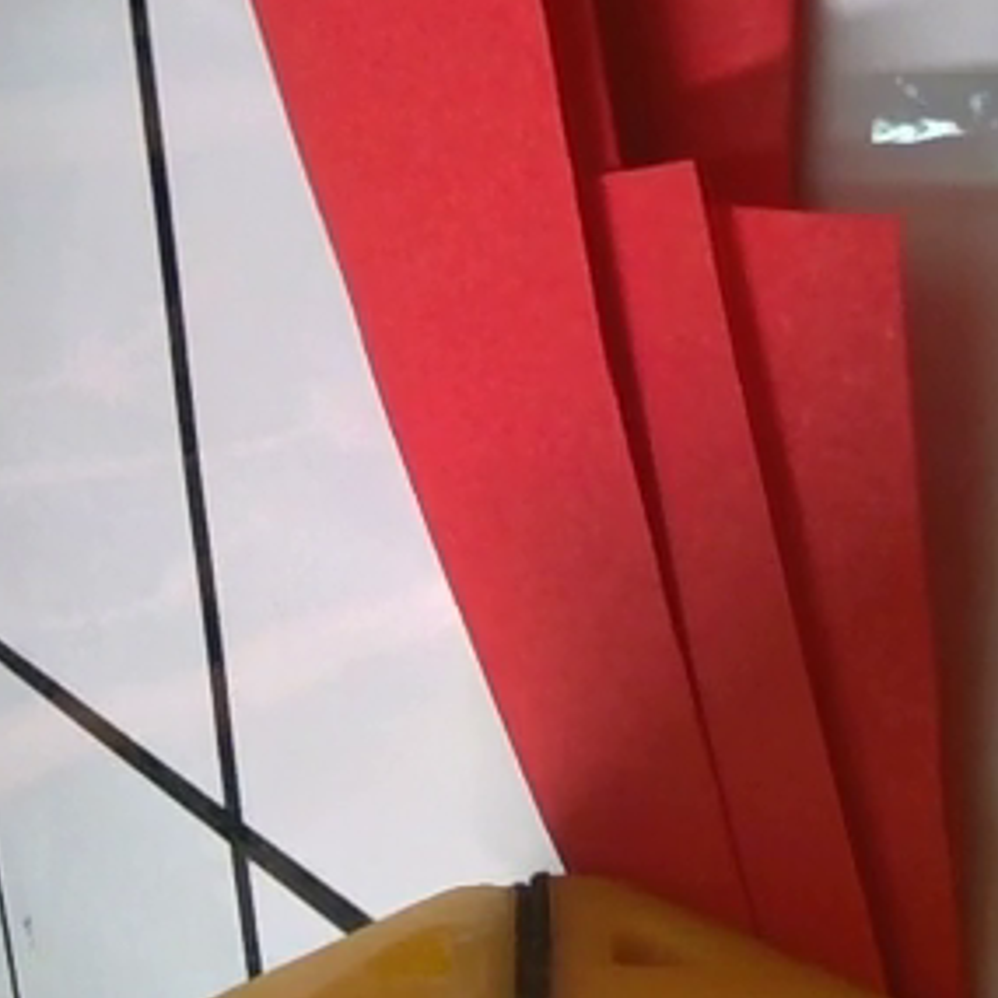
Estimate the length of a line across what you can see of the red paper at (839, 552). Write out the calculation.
True span: about 3.6 cm
Endpoints: (807, 214), (873, 901)
Span in the image = sqrt((873 - 807)^2 + (901 - 214)^2) = 690 px
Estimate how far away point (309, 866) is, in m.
0.133
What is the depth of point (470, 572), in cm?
9.0
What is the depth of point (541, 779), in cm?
9.1
